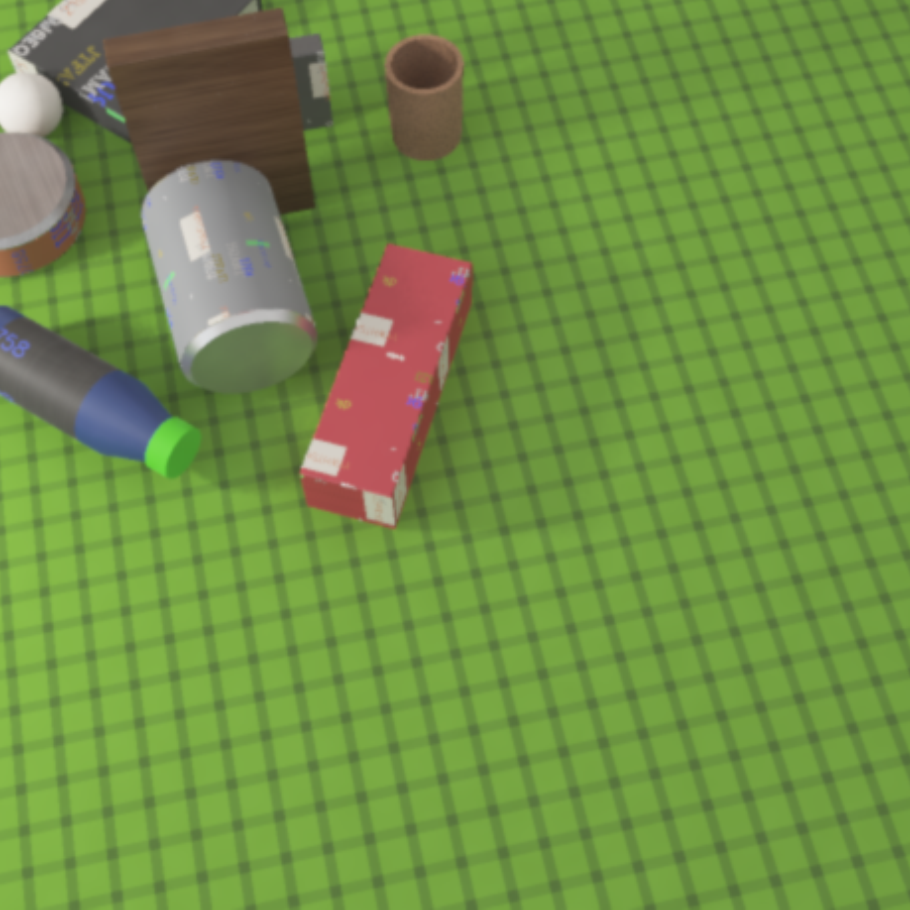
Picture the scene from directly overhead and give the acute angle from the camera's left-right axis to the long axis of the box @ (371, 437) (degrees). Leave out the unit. 74
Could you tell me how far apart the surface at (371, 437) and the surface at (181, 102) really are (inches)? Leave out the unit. 8
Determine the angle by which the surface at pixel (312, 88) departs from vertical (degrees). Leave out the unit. 0
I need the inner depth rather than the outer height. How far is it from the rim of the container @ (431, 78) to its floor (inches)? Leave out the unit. 2
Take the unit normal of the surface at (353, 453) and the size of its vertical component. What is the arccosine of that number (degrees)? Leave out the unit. 0
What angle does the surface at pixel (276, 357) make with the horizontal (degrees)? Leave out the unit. 90
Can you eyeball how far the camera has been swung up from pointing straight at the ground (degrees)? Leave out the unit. 27
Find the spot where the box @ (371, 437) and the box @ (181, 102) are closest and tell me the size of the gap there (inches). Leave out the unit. 3
